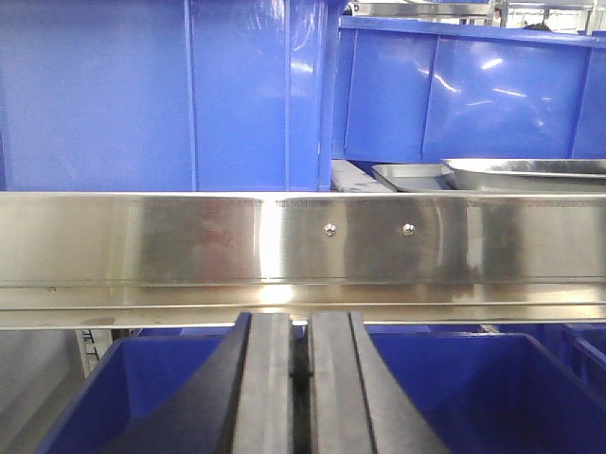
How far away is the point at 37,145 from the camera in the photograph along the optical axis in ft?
1.143

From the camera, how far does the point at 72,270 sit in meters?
0.327

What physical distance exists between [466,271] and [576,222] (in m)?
0.085

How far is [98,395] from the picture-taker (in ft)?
2.453

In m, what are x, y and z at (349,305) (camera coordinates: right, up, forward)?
(0.042, -0.072, 0.338)

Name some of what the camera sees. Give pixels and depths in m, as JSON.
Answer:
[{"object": "steel rail", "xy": [189, 246], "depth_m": 0.325}, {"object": "brushed-steel shelf rail", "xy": [304, 250], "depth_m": 0.332}]

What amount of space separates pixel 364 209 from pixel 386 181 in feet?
0.556

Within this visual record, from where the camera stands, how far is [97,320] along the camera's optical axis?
334 mm

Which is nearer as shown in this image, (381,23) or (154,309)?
(154,309)

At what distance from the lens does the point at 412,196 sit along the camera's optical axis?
32.5 cm

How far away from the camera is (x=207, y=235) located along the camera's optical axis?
1.065 feet

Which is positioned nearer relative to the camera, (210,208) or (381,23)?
(210,208)

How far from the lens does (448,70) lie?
0.591 meters

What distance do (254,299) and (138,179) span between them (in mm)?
127

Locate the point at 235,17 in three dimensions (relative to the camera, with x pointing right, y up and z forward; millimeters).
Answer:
(-39, 130, 325)

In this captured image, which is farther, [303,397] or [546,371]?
[546,371]

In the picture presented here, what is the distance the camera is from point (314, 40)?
340mm

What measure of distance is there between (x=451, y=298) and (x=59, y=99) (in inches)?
12.51
